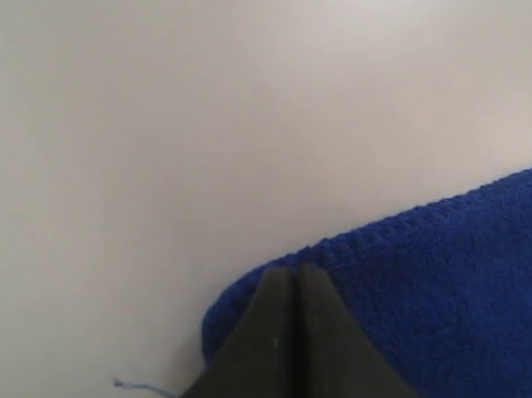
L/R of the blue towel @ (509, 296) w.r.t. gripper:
Right.
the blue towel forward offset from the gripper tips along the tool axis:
0.7 inches.
